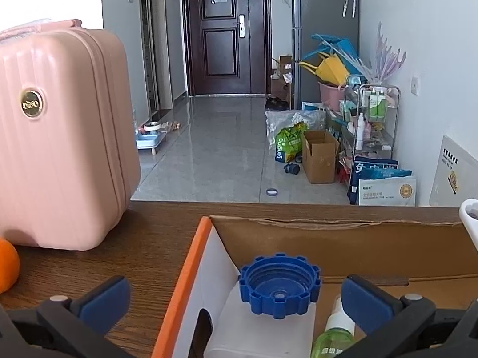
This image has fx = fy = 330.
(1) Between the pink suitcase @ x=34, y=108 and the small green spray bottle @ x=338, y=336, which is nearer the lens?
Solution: The small green spray bottle
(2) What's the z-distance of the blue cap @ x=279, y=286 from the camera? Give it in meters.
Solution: 0.213 m
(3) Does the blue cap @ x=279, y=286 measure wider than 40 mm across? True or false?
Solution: True
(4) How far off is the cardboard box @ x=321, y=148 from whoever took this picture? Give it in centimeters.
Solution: 202.1 cm
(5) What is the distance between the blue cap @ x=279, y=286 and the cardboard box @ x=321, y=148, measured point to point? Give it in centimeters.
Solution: 191.1 cm
